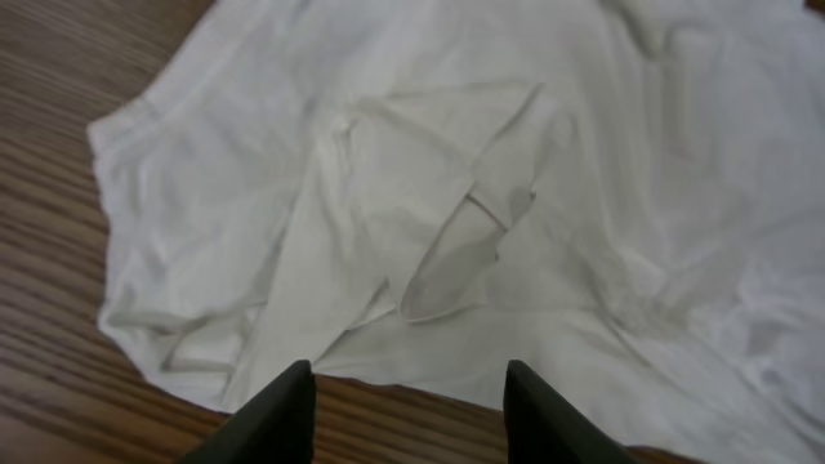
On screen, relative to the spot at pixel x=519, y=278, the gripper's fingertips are lower.
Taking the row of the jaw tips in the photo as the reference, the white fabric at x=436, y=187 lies above it.
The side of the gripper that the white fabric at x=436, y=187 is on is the right.
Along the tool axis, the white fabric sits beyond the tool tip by 13.3 cm.
